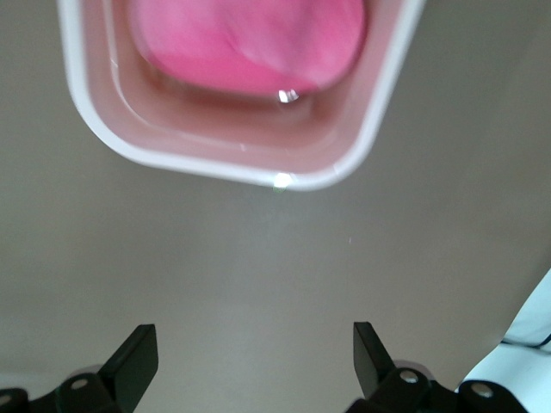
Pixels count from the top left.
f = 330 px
point (20, 353) depth (millimeters) = 569
farther target (point (312, 103), point (275, 360)) = point (275, 360)
depth of point (17, 265) (millimeters) = 481
estimated 3D distance, point (312, 103) to point (20, 353) (millimeters) = 637
less depth (point (415, 108) vs point (336, 377)) = point (415, 108)
point (247, 330) camera range (millimeters) = 573
